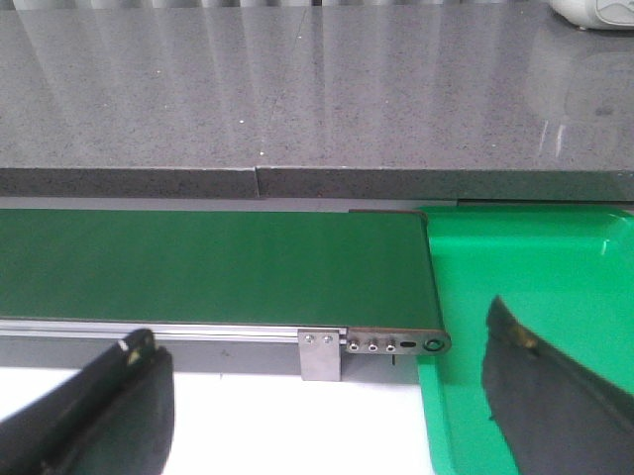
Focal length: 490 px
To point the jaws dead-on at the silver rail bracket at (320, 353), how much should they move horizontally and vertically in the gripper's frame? Right 0.1 centimetres, then down 16.9 centimetres.
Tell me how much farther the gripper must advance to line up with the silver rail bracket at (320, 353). Roughly 24.2 centimetres.
